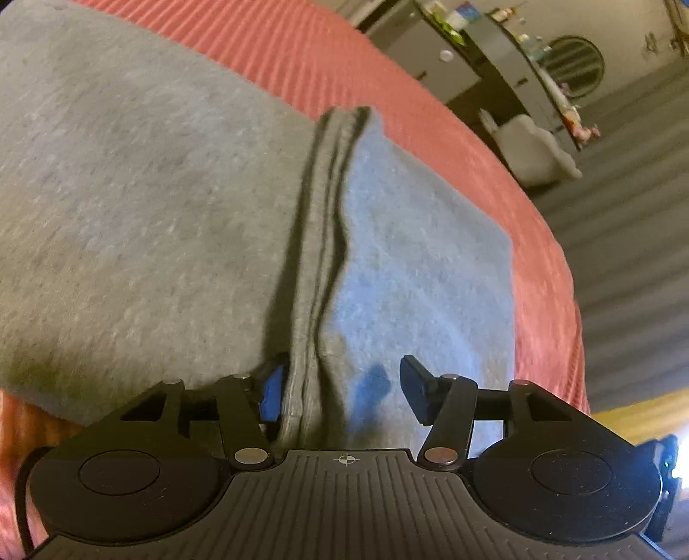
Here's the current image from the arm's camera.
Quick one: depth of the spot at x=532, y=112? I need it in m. 1.383 m
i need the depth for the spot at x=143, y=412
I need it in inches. 3.0 in
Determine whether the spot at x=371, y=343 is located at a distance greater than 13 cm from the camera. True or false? true
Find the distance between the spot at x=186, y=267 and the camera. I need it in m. 0.139 m
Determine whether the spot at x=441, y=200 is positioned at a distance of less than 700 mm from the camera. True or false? true
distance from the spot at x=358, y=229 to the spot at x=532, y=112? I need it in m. 1.830 m
